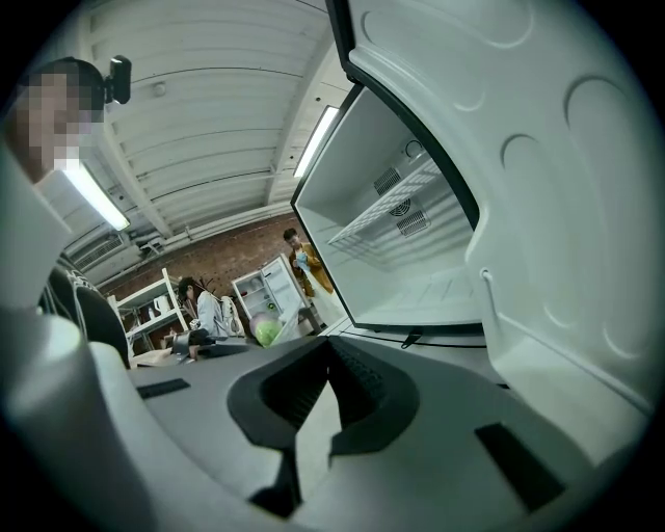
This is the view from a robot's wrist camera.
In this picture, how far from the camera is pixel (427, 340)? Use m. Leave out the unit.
0.282
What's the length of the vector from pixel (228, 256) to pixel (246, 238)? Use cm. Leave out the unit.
48.9
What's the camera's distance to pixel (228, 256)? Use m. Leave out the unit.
2.545
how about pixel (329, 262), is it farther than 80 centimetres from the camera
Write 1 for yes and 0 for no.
0
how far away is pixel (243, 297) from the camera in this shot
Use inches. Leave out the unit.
88.0
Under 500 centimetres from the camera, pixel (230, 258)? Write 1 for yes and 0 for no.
1
